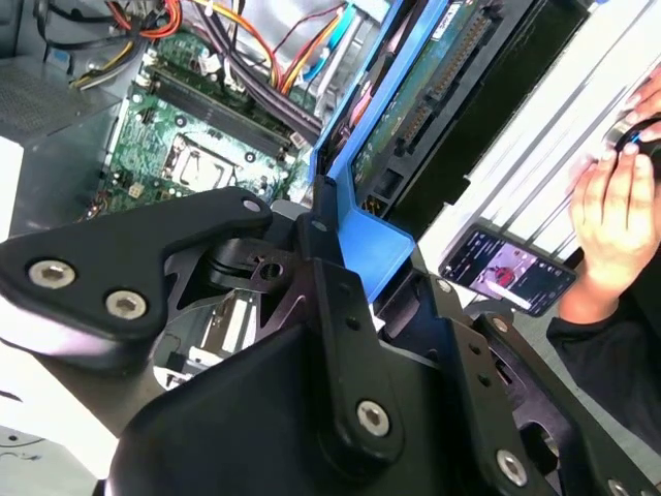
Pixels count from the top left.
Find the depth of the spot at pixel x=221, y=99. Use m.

0.361 m

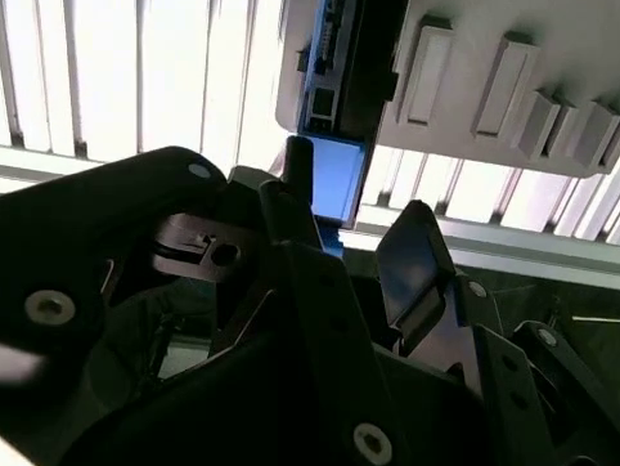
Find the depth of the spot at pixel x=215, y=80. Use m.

0.302 m

